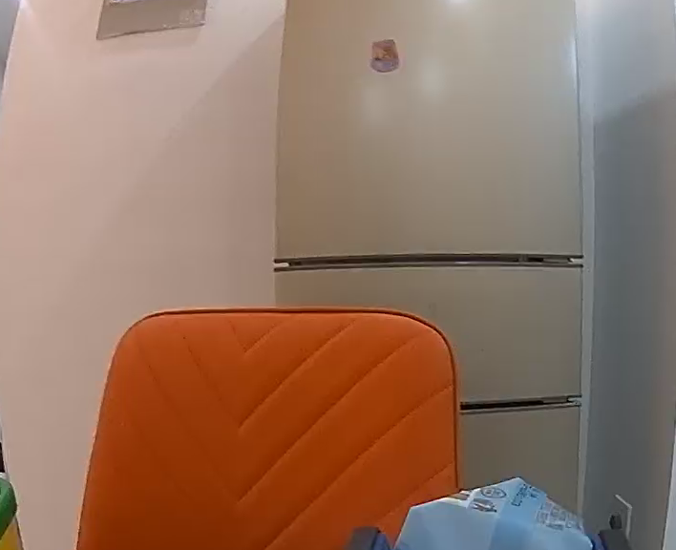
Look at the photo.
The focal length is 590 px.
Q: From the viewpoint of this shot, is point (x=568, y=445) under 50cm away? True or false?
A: false
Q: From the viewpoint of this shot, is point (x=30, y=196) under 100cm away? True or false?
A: false
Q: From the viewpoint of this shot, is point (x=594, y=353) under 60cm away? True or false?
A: false
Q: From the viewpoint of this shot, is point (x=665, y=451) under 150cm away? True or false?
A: true
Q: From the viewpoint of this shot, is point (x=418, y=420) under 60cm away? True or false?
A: true
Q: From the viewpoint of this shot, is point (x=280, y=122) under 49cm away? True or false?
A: false
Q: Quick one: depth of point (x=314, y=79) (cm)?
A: 96.2
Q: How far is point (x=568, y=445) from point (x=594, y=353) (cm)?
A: 58.8
